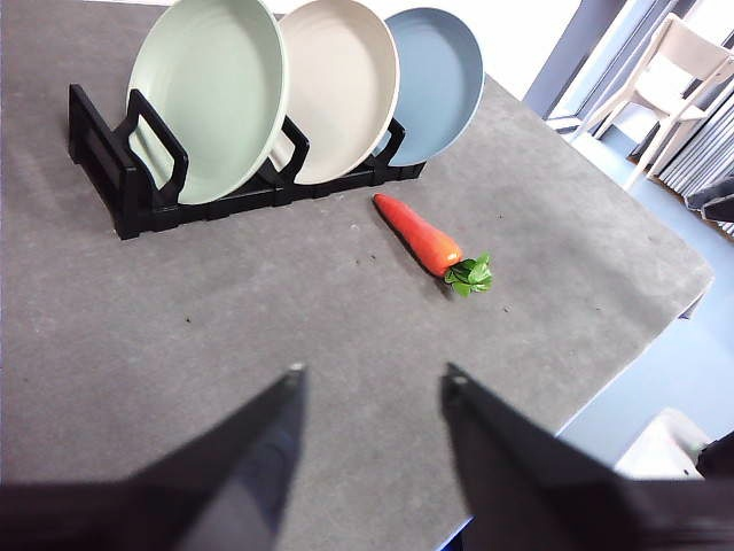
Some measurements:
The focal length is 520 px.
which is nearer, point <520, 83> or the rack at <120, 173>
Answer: The rack at <120, 173>.
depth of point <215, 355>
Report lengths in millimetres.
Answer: Around 415 mm.
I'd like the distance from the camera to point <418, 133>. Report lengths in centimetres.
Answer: Around 66.7 cm.
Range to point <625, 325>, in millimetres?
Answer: Around 667 mm.
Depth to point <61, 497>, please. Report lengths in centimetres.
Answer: Around 5.6 cm.
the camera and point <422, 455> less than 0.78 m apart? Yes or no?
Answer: Yes.
